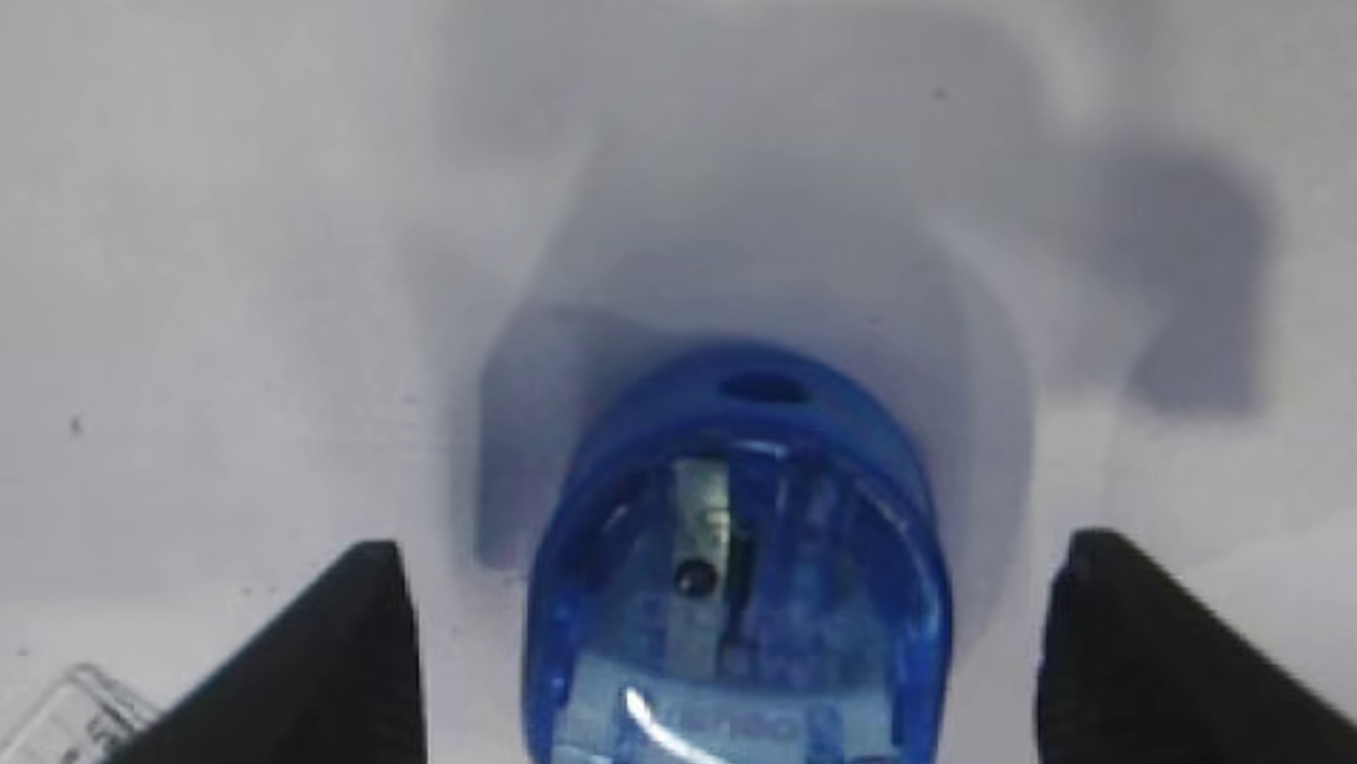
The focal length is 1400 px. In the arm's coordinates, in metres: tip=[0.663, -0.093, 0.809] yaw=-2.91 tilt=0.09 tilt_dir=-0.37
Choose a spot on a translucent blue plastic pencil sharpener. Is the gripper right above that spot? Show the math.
Translucent blue plastic pencil sharpener: at (736, 620)
Where the gripper would land: (721, 575)
Error right in the image ~ 0.001 m
Error up in the image ~ -0.002 m
Image right, in the arm's axes = (cos(yaw), sin(yaw)) = (cos(-2.91), sin(-2.91)) = (-0.973, -0.230)
Image up, in the arm's axes = (-sin(yaw), cos(yaw)) = (0.230, -0.973)
Move = error right * image right + error up * image up = 0.001 * (-0.973, -0.230) + (-0.002) * (0.230, -0.973) = (-0.001, 0.002) m
Goal = tip + move = (0.663, -0.093) + (-0.001, 0.002) = (0.662, -0.091) m
Length of the move = sqrt((-0.001)**2 + 0.002**2) = 0.002 m
Lined up (within 0.02 m)? 0.002 < 0.02, so yes
